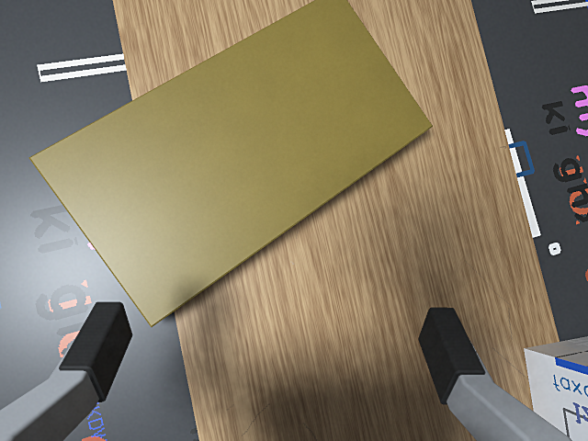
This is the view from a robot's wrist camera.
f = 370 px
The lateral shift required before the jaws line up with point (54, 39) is 13.0 cm left.
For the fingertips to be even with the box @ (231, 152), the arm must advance 9.8 cm.
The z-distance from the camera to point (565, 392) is 22.4 cm.
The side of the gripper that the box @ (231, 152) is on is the left.
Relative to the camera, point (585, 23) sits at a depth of 29.5 cm.
